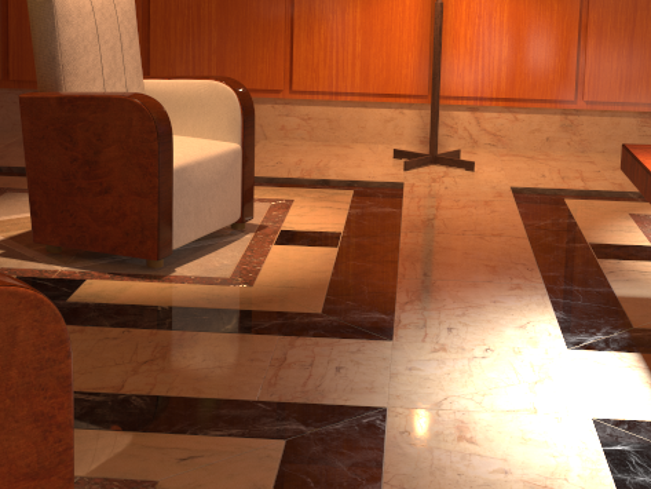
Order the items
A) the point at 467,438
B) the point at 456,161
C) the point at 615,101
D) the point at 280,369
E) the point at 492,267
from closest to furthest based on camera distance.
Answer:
the point at 467,438 → the point at 280,369 → the point at 492,267 → the point at 456,161 → the point at 615,101

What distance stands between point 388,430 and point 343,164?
335 cm

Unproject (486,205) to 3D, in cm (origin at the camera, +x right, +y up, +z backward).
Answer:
(70, 17, -534)

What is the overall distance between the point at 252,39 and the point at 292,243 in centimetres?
233

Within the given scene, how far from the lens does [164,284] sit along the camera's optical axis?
13.3 ft

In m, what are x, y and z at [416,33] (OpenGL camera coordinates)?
(0.50, 1.15, -6.58)

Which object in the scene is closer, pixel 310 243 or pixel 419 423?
pixel 419 423

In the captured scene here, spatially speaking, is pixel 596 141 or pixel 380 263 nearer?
pixel 380 263

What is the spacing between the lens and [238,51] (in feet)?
21.9

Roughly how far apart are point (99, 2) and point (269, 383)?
188cm

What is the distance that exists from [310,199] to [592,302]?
172 centimetres

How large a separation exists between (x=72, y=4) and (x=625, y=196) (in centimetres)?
271

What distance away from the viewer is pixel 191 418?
9.82 ft

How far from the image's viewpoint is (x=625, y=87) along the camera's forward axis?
657 centimetres

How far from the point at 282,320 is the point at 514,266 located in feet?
3.43

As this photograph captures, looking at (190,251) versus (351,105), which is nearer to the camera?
(190,251)

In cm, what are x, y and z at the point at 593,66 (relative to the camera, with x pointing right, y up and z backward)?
(146, 96, -655)

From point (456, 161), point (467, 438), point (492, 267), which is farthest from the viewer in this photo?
point (456, 161)

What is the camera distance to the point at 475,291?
4076 mm

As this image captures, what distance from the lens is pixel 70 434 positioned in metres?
2.08

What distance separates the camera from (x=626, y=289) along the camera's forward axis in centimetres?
414

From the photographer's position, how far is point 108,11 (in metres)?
4.49

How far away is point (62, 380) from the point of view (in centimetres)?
205
